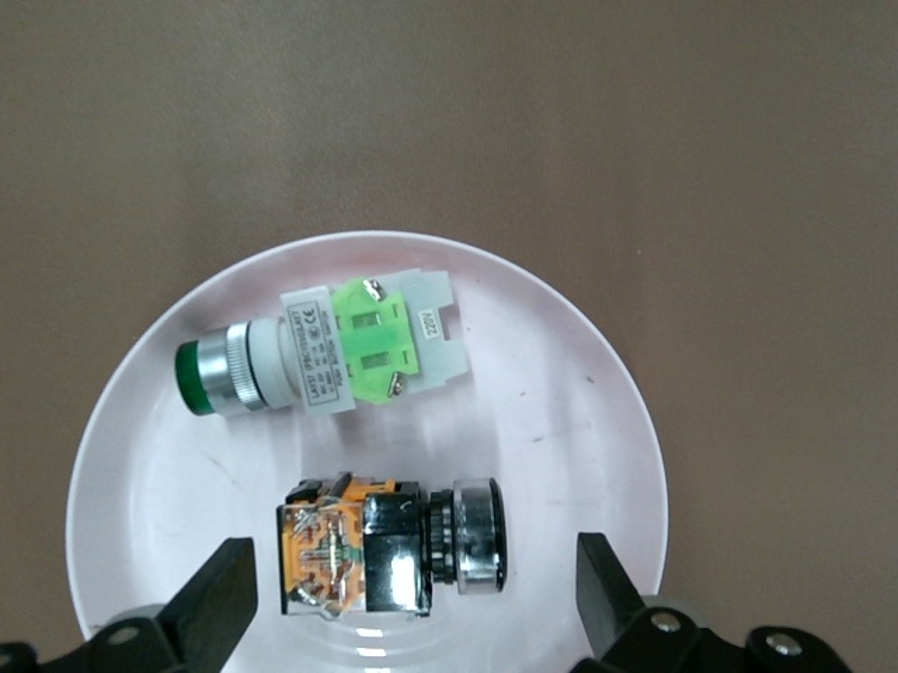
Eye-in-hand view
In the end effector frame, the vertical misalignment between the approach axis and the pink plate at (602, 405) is 3.9 centimetres up.
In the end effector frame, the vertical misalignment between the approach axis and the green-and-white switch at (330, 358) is 5.8 centimetres up.
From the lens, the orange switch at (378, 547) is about 15.9 centimetres away.
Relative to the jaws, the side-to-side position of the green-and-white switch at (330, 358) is 2.5 centimetres to the left.
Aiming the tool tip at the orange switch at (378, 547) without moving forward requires 1.2 centimetres to the left and 0.2 centimetres up.
